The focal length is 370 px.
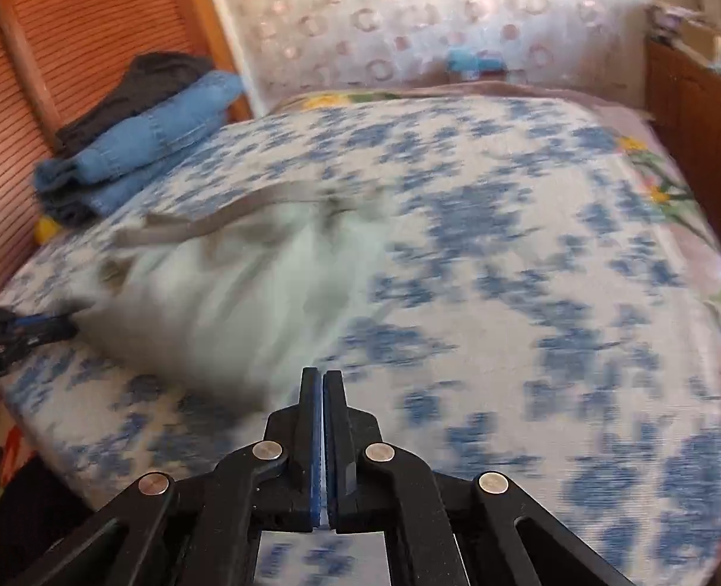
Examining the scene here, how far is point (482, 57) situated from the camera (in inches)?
63.02

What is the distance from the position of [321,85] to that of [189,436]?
230.1 centimetres

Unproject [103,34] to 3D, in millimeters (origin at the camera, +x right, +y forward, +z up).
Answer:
(-737, 675, 777)

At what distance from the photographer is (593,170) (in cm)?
24.0

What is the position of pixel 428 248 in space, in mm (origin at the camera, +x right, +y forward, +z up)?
(40, 213, 26)

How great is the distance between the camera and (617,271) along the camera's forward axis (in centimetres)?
17.1

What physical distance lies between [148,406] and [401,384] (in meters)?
0.133

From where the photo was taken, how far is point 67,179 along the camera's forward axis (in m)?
0.302

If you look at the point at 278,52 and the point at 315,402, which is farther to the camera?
the point at 278,52

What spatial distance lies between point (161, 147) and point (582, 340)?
439 mm

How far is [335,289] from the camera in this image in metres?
0.186

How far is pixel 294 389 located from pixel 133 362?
4.16 inches

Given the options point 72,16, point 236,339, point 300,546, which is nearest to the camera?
point 300,546

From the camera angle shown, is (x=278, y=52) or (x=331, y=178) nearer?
(x=331, y=178)

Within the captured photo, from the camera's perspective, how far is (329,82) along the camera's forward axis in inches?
77.76

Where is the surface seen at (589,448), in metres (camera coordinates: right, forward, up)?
(0.094, 0.116, -0.062)

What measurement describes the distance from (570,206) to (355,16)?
2039mm

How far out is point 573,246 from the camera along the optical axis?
190mm

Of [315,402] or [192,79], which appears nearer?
[315,402]

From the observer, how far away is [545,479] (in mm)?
113

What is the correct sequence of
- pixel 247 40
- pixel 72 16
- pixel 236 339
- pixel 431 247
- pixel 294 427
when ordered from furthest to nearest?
pixel 247 40 → pixel 72 16 → pixel 431 247 → pixel 236 339 → pixel 294 427

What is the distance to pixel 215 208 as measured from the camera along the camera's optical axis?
30.5 cm

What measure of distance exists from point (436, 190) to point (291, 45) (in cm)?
217.7
